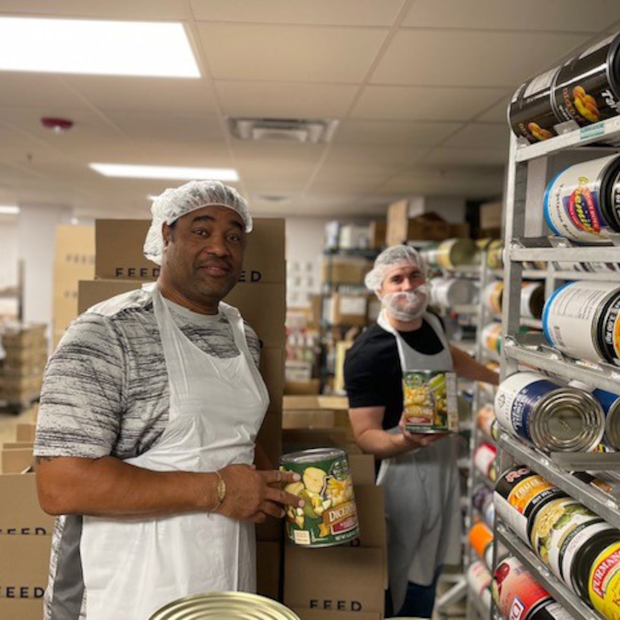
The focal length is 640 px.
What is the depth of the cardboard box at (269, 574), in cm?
186.0
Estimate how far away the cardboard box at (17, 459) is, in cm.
210.2
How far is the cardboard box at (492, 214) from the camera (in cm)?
496.9
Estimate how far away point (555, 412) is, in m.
1.405
